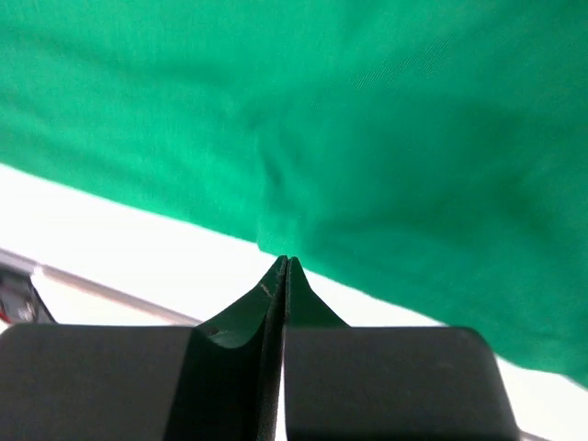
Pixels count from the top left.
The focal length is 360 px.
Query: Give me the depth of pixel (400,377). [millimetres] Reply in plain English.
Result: I'd say 31 millimeters.
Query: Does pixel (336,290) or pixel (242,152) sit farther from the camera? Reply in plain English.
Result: The farther one is pixel (336,290).
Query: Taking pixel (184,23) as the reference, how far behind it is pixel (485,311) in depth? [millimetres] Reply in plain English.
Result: It's 38 millimeters farther away.
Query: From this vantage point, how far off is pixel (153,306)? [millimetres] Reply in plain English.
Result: Looks like 267 millimeters.
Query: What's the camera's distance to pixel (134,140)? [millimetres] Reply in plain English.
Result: 169 millimeters or so.
